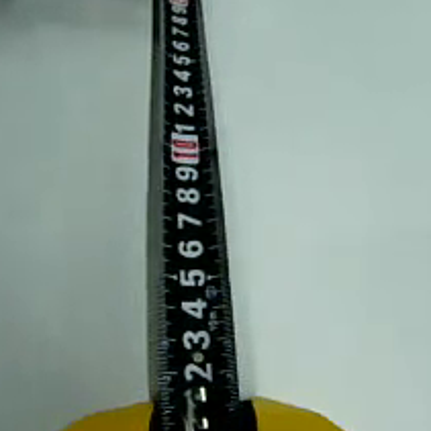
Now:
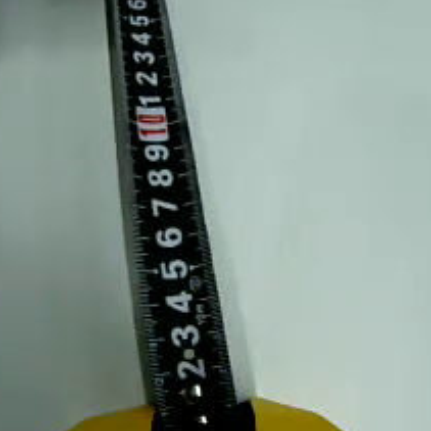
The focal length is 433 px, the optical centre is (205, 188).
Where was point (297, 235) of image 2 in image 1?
[299, 170]
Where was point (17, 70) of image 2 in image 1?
[75, 36]
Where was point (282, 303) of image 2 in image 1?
[283, 221]
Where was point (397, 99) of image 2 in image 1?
[389, 83]
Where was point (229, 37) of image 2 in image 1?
[252, 28]
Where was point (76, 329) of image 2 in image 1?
[95, 227]
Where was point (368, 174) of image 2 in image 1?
[362, 133]
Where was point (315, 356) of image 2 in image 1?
[312, 271]
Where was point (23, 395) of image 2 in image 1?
[32, 283]
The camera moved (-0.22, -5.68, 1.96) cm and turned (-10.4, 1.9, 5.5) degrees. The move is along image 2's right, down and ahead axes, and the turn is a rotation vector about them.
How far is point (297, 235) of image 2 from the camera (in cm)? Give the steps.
In image 1: (299, 170)
Lens distortion: small
With the camera's turn undone = (299, 170) rotated by (10.4, -1.9, -5.5) degrees = (280, 82)
Parallax in y = 82 - 235 = -153 px
Pixels from centre = 82 - 188 = -106 px
Depth = (focal length · move down - pixels from centre · move ahead) / parallax = (433 · (-5.68) - (-106) · 1.96) / (-153) = (-2459.44 - (-207.76)) / (-153) = -2251.68 / (-153) = 14.7 cm
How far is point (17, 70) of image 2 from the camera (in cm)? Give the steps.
In image 1: (75, 36)
Lens distortion: too large to triangulate
Depth by eye ≈ 16.9 cm
